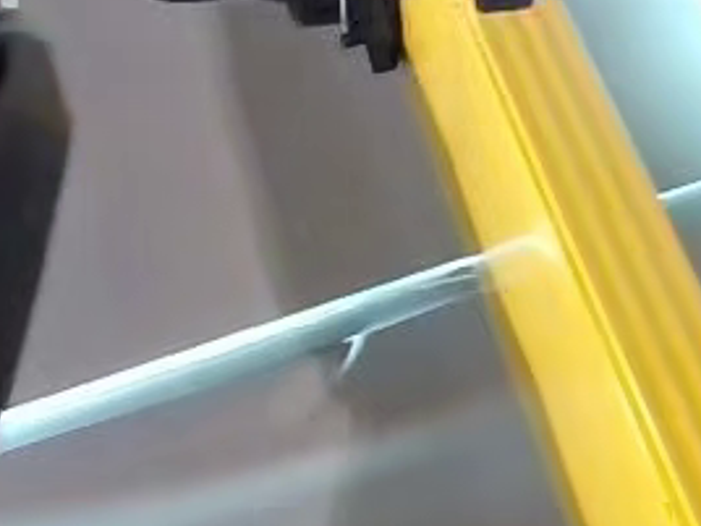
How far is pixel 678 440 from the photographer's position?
344 millimetres

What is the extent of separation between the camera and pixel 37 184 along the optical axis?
0.216ft

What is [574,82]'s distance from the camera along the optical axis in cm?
36.7

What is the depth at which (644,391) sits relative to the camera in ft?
1.139
